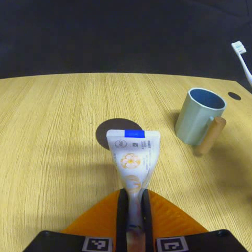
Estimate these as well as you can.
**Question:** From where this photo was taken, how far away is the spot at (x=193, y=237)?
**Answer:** 6.3 cm.

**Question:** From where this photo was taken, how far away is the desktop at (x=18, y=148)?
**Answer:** 29.1 cm.

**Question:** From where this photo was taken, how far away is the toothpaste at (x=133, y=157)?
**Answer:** 13.7 cm.

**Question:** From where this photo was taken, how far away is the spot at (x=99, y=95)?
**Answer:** 43.4 cm.

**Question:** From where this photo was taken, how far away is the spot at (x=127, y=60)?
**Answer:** 48.7 cm.

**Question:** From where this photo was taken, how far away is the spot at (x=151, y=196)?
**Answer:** 12.4 cm.

